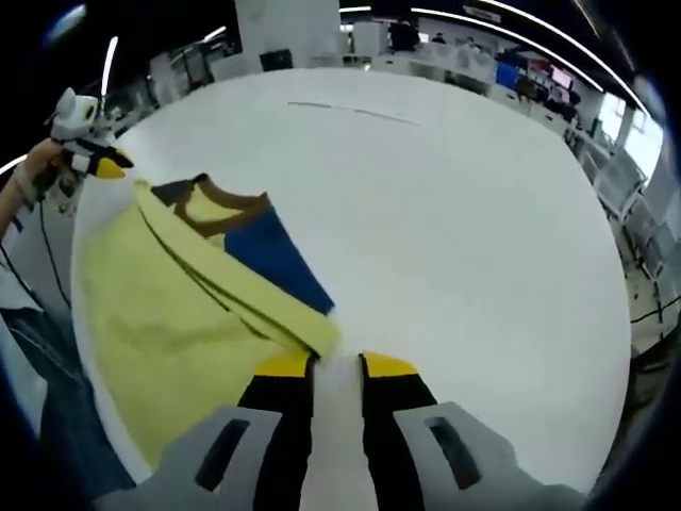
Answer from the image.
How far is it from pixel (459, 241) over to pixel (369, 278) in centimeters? 8 cm.
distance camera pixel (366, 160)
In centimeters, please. 24 cm.
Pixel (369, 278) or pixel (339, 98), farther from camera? Pixel (339, 98).
